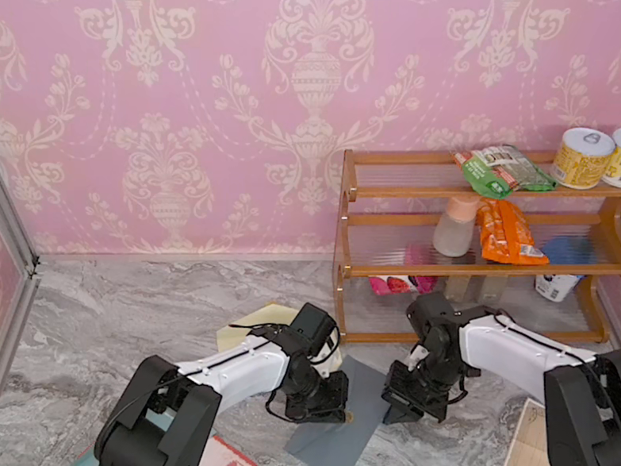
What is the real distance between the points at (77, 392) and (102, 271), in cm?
28.9
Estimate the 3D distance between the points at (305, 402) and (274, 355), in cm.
18.7
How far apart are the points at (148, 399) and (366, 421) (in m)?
0.493
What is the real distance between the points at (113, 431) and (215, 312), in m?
0.561
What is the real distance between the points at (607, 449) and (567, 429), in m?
0.041
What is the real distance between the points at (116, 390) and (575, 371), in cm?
74.0
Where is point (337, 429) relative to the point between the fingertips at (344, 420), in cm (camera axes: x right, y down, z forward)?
-1.3, 1.4, -1.0
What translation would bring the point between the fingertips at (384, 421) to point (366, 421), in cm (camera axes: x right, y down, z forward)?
-2.8, 0.3, 1.5
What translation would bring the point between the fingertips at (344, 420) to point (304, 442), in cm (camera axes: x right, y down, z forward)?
-6.7, 3.2, -2.3
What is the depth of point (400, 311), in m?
1.141
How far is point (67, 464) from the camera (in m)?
0.945
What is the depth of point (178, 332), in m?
1.111
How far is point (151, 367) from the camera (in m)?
0.603
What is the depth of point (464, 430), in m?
0.981
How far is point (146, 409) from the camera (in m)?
0.591
